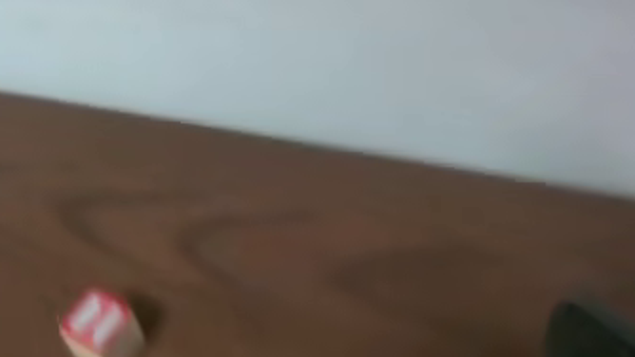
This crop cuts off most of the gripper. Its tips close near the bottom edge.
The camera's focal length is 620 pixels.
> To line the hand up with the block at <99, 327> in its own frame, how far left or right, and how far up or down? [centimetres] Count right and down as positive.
-7.5, 16.6
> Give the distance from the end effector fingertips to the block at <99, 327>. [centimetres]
26.0
